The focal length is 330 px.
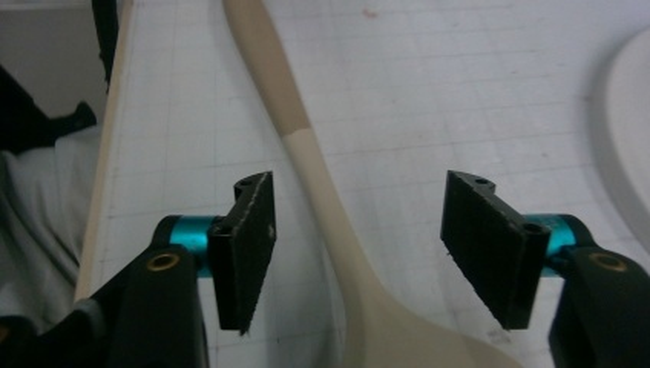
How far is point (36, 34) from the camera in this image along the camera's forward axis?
1130mm

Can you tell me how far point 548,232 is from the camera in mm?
67

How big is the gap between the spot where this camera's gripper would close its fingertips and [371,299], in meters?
0.049

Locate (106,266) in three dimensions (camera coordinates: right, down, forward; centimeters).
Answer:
(-9.1, 3.5, 13.8)

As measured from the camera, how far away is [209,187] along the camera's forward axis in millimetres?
155

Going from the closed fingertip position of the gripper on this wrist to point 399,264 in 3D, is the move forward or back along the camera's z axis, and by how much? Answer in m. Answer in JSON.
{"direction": "forward", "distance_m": 0.031}

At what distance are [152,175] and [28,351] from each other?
114 mm

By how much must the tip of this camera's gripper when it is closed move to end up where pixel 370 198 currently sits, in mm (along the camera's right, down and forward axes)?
(13, 0, 44)

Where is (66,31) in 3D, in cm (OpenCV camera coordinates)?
(-89.1, -52.6, 114.3)

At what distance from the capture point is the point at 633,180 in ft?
0.503

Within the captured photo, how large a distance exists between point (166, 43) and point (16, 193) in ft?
0.581

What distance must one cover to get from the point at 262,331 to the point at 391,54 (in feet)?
0.530

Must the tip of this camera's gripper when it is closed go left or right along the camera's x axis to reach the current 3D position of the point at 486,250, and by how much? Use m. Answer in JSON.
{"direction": "right", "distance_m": 0.031}

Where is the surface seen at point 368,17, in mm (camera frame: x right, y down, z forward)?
(28, -104, 207)

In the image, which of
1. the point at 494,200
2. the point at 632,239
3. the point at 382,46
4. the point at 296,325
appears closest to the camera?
the point at 494,200

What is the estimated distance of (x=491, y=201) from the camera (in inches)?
3.15

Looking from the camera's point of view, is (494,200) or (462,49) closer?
(494,200)

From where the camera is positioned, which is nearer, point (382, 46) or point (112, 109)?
point (112, 109)

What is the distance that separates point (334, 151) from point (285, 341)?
0.088 m

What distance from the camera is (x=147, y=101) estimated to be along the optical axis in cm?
17.4

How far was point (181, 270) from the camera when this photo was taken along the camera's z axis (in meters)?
0.062

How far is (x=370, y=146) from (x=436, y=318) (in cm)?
8.4

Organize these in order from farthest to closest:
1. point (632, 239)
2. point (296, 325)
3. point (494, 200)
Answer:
1. point (632, 239)
2. point (296, 325)
3. point (494, 200)

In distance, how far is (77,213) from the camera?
9.93 inches

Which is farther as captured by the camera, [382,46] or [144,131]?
[382,46]

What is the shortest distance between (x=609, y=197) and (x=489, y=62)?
3.74 inches

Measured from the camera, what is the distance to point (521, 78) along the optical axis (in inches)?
7.54
